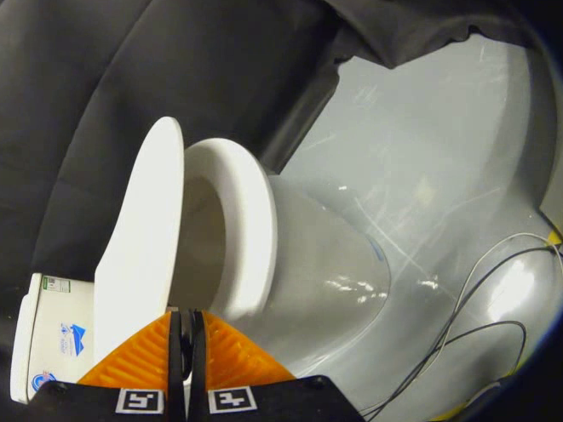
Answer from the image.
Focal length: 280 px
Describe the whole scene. A white toilet with its lid raised stands on a shiny grey floor, and the view is tilted so that the toilet appears sideways. Black sheeting covers the area behind it, and thin cables run across the floor on the right. The orange and black fingers of a gripper are at the bottom, with square black-and-white markers on them.
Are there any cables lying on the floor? Yes, on the right side.
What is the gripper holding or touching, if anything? The gripper doesn't appear to be holding anything.
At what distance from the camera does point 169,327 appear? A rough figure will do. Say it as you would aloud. four inches
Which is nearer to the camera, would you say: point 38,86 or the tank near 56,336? the tank near 56,336
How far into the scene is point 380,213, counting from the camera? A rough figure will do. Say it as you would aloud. twenty-two inches
